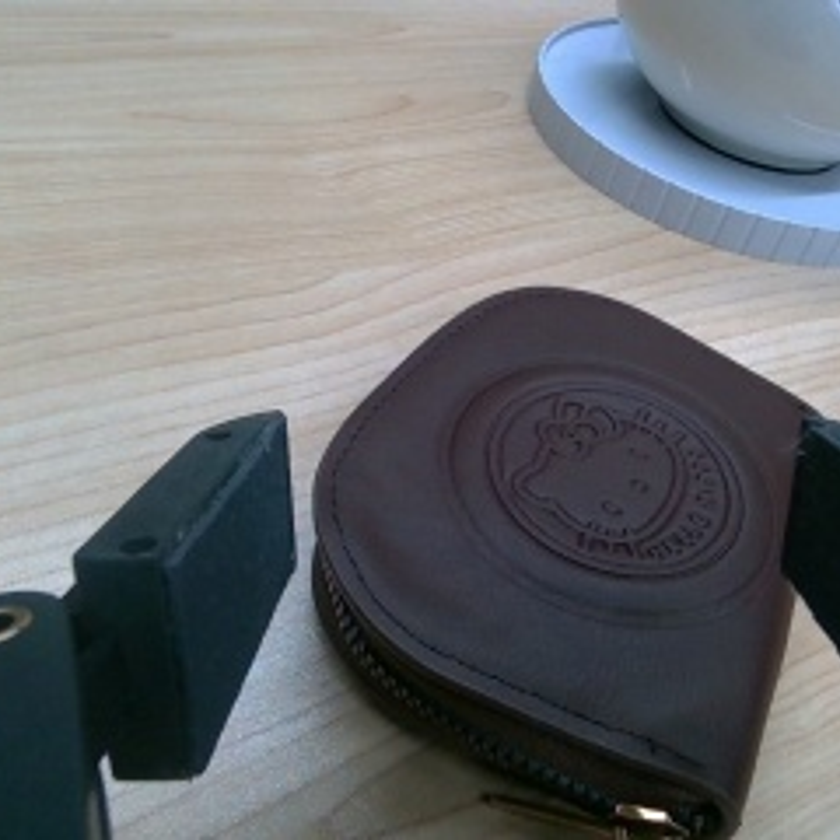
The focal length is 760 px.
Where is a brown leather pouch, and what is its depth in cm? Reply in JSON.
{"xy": [554, 600], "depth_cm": 12.3}
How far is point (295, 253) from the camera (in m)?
0.21
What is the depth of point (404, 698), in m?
0.12
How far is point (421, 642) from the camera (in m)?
0.11
